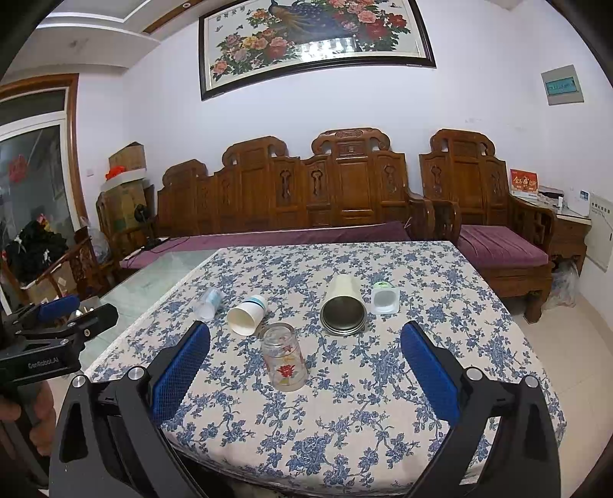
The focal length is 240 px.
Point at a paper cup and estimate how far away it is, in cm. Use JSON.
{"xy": [245, 317], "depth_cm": 46.5}
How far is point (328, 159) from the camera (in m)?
1.467
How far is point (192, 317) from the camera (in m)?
0.554
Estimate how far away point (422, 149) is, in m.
1.314
